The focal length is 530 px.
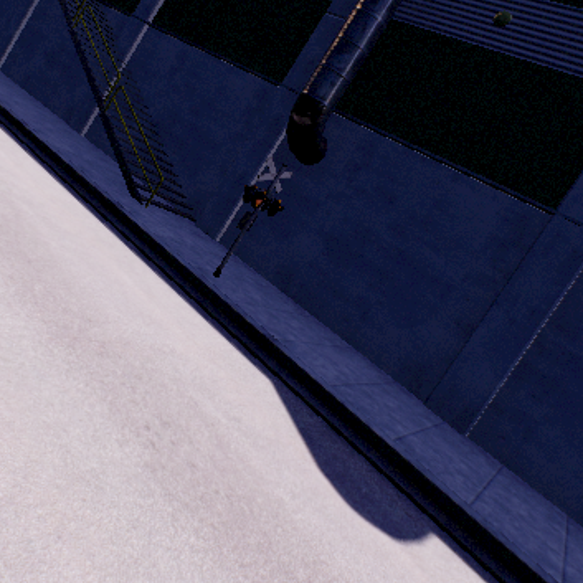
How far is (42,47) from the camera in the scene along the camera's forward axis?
2098cm

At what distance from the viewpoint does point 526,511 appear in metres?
9.88

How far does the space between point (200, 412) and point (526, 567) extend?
458 cm

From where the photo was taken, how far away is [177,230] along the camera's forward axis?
44.0 ft

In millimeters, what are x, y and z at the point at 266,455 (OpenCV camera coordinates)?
(-323, 1777, 6327)

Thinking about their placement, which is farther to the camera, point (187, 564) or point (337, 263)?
point (337, 263)

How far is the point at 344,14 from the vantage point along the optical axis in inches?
566

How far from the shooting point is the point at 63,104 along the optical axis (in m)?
19.7

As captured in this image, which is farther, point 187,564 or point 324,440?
point 324,440

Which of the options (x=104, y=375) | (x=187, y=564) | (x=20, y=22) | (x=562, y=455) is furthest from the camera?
(x=20, y=22)

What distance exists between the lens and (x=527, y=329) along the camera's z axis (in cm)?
1176

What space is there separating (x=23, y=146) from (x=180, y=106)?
5952mm

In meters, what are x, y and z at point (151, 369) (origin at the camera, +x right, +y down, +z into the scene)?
(-1.69, 0.88, 6.32)

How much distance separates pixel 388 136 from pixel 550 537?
874 cm

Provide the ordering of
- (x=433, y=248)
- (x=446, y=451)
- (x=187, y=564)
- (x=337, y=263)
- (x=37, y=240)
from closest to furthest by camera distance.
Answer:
1. (x=187, y=564)
2. (x=37, y=240)
3. (x=446, y=451)
4. (x=433, y=248)
5. (x=337, y=263)

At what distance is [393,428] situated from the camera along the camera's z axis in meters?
9.40

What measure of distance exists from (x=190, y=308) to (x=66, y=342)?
3.77 metres

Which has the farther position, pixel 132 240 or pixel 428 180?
pixel 428 180

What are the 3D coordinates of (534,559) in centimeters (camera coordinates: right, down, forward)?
(308, 337, 802)

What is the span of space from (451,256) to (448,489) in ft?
19.4

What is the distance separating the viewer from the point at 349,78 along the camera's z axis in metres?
13.1

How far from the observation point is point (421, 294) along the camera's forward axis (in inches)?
509

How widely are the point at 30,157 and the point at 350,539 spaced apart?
1079cm
